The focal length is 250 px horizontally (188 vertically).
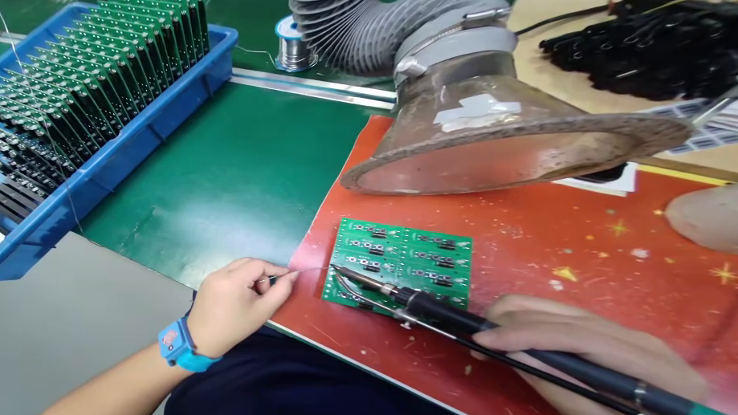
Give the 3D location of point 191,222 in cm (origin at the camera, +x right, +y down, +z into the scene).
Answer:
(-20.2, 2.4, 25.9)

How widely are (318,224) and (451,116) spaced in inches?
6.62

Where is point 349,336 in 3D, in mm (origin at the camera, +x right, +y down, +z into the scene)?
(-15, 170, 267)

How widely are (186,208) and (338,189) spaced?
195 mm

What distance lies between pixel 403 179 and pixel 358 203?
0.054 metres

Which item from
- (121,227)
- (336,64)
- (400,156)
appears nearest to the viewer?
(400,156)

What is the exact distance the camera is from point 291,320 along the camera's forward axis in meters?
0.254

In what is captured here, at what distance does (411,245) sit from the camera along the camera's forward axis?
30.5 cm

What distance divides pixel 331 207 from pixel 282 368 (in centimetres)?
25.9

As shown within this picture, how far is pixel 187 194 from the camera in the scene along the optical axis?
0.273 m

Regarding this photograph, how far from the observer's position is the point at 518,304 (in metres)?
0.230

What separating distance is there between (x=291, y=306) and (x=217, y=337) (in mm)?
97

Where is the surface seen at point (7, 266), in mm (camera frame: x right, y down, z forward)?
(-380, 88, 128)

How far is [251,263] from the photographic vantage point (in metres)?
0.204

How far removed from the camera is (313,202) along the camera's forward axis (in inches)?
12.53

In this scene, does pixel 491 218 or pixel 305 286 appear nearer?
pixel 305 286

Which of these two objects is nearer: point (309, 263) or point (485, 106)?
point (485, 106)

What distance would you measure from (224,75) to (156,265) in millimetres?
392

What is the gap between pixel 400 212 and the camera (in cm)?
34.3

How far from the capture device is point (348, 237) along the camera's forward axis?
11.36 inches

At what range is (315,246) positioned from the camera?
0.959 ft

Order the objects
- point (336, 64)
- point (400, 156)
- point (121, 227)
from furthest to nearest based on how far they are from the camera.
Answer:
point (336, 64) → point (121, 227) → point (400, 156)

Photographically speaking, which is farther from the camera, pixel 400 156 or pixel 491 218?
pixel 491 218
